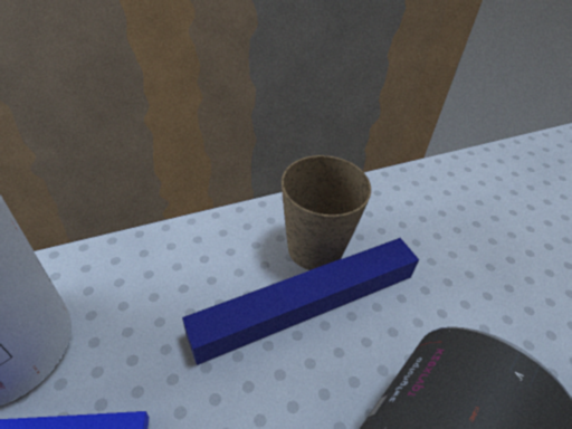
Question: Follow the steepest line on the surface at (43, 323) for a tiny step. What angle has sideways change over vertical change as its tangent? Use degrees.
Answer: 0

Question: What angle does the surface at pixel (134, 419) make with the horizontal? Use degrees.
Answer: 0

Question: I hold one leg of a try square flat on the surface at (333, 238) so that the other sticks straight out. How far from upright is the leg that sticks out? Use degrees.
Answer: 83

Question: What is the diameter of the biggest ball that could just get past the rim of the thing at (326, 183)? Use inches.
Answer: 1.9

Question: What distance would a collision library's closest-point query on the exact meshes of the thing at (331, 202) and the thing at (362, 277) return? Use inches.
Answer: 0.2

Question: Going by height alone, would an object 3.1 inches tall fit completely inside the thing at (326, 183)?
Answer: No

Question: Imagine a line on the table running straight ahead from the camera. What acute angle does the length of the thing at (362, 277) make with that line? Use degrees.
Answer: 61

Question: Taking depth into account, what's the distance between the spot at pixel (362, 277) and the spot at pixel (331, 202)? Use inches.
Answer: 2.2

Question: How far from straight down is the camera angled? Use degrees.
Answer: 44

